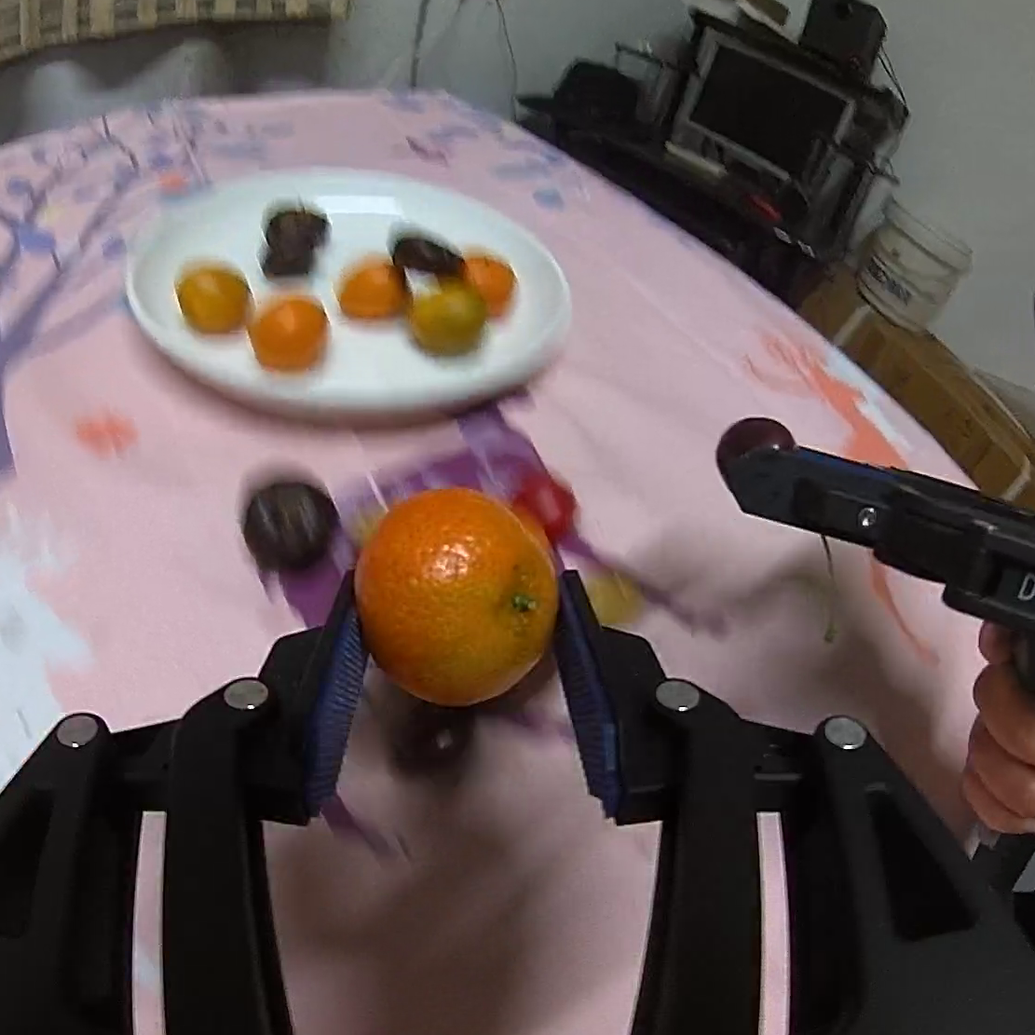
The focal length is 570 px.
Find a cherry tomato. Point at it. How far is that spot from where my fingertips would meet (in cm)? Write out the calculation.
Where the fingertips would meet: pixel (458, 595), depth ≈ 13.1 cm
Cherry tomato: pixel (542, 495), depth ≈ 22.2 cm
Forward = object depth - fingertip depth = 22.2 - 13.1 = 9.1 cm
Right of the fingertips ≈ 3.3 cm
Down from the fingertips ≈ -1.6 cm
Straight-line distance = √(forward² + right² + down²) = √(9.1² + 3.3² + (-1.6)²) = 9.8 cm
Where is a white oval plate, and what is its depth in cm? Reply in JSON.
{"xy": [372, 369], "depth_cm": 28.5}
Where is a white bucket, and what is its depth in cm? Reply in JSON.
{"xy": [915, 264], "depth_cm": 93.6}
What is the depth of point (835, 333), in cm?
105.4
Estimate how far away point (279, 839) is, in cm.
13.8
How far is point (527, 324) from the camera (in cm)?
32.4
